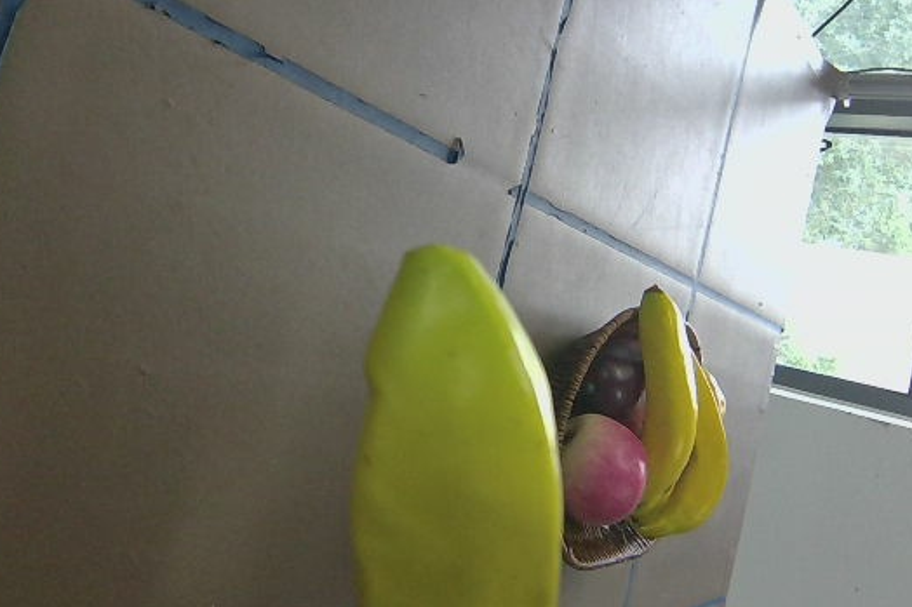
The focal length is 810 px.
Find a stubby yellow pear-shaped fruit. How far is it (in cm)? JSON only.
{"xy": [458, 482], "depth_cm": 13.4}
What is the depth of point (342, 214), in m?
0.473
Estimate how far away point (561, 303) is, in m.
0.687
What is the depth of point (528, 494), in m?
0.132
